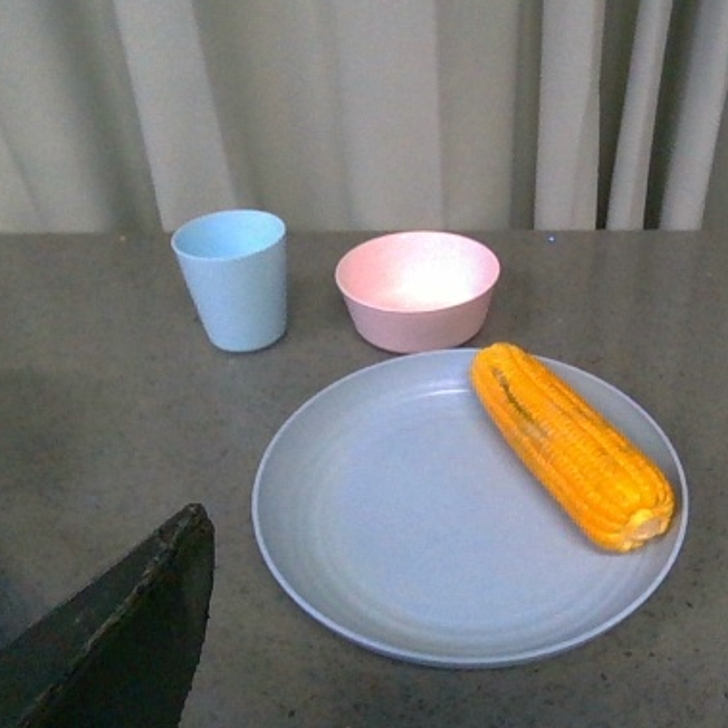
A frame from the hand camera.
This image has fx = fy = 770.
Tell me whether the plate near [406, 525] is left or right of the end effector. left
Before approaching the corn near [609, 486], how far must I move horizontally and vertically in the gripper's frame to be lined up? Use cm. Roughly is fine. 6 centimeters right; 17 centimeters down
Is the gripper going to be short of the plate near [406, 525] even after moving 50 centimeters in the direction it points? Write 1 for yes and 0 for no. 0
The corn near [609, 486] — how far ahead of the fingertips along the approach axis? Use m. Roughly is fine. 0.21 meters
